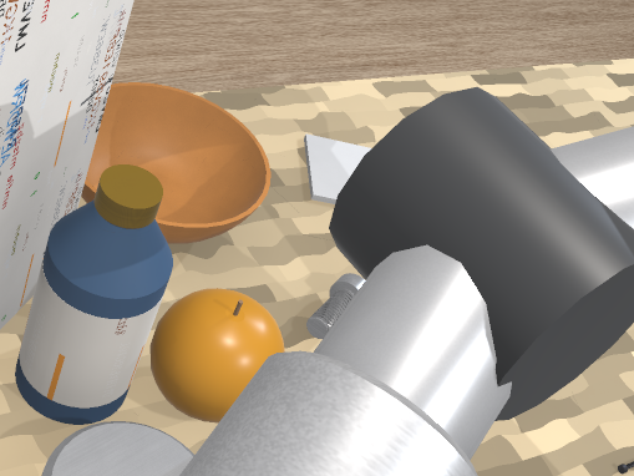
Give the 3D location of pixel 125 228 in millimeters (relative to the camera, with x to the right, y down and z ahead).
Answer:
(-89, -4, 520)

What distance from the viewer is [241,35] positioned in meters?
2.242

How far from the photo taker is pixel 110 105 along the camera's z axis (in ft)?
2.417

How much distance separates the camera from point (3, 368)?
60.0cm

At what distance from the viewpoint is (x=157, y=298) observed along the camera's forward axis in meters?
0.547

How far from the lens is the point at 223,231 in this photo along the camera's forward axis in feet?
2.249

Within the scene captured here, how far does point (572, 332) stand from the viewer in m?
0.327

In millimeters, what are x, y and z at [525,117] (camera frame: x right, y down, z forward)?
(177, -102, 972)

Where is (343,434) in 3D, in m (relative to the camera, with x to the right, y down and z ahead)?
(0.007, 0.050, 0.285)

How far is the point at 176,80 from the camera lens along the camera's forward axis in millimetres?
2061

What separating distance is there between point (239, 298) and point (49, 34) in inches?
7.56

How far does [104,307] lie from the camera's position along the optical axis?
530 mm

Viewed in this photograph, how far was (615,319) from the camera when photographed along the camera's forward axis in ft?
1.139
